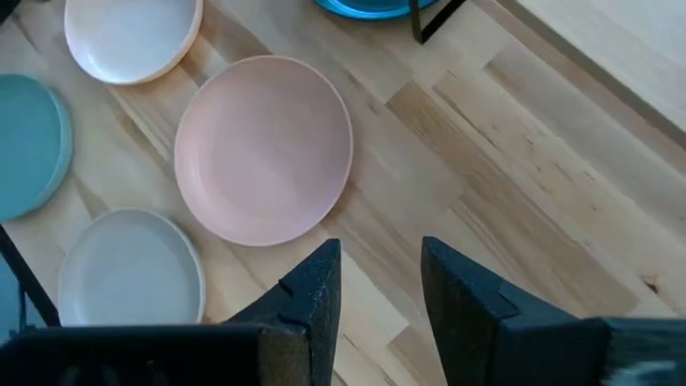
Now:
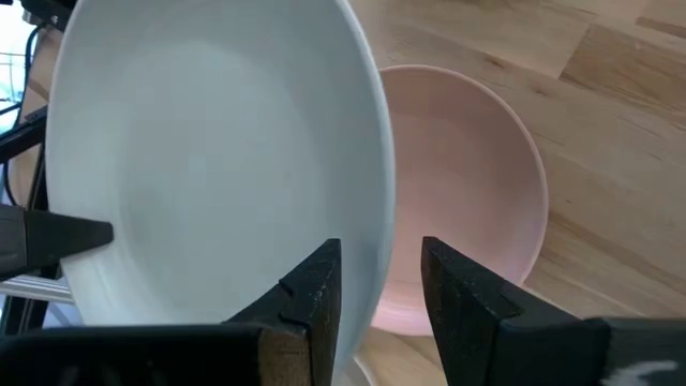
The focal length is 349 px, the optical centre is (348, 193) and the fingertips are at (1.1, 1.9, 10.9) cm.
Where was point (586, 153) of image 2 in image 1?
[385, 154]
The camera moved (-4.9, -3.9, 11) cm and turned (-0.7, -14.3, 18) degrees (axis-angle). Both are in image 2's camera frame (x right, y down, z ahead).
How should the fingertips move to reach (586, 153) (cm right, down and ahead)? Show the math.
Match in image 1: (385, 154)
Lens distortion: small
Without the rotation = (385, 154) rotated by (0.7, 14.3, -18) degrees = (460, 123)
Disparity in x = 460 - 586 = -126 px
Pixels from centre = 460 - 348 = 112 px
Depth = (focal length * move right - pixels from centre * move ahead) / disparity = (349 * (-4.9) - 112 * 11) / (-126) = (-1710.1 - 1232) / (-126) = -2942.1 / (-126) = 23.3 cm
Right of the camera ~ 16.1 cm
Down from the camera ~ -2.7 cm
Offset = (right, down, depth) - fingertips = (16.1, -2.7, 23.3) - (1.1, 1.9, 10.9) = (15.0, -4.6, 12.4) cm
Between the fingers? no
